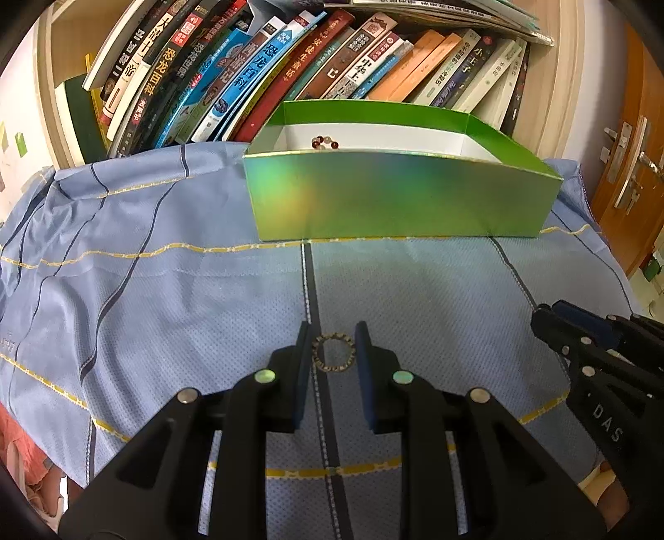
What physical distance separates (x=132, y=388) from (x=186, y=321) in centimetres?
6.0

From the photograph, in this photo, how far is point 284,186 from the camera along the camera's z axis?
16.2 cm

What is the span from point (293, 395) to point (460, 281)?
146 millimetres

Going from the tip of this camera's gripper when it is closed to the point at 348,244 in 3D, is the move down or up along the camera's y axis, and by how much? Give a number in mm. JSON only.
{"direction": "up", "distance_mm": 49}

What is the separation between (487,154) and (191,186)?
384 mm

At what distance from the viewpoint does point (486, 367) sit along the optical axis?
0.12 meters

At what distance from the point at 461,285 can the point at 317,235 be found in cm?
11.5

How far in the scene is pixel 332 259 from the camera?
0.18 metres

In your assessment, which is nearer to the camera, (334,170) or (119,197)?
(334,170)

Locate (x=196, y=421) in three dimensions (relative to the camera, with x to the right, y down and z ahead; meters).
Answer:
(-0.039, 0.045, 0.055)

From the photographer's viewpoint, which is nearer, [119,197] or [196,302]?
[196,302]

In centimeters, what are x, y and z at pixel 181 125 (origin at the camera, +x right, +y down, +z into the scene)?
(-22.7, -20.9, 29.4)

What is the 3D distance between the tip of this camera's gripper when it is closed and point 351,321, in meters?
0.02

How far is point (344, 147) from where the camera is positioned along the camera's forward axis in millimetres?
329

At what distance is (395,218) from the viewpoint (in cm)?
18.6

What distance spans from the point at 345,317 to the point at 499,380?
105 millimetres

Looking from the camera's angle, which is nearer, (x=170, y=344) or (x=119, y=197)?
(x=170, y=344)

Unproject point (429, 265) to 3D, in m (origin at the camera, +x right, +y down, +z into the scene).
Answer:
(0.072, 0.001, 0.180)

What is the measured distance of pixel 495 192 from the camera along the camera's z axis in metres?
0.17

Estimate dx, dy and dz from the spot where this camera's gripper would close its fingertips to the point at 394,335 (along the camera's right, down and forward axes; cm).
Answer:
(3.6, 0.7, 1.1)

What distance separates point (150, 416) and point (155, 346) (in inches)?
1.86

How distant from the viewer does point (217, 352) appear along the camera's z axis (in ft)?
0.43

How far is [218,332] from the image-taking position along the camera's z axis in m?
0.14

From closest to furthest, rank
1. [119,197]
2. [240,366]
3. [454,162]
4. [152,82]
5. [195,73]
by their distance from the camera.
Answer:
[240,366]
[454,162]
[152,82]
[195,73]
[119,197]

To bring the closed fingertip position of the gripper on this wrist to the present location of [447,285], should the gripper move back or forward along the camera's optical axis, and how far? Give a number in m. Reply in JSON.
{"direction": "forward", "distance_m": 0.036}

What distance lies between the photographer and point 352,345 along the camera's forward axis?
0.452 ft

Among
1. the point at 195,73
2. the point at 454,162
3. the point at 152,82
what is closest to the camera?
the point at 454,162
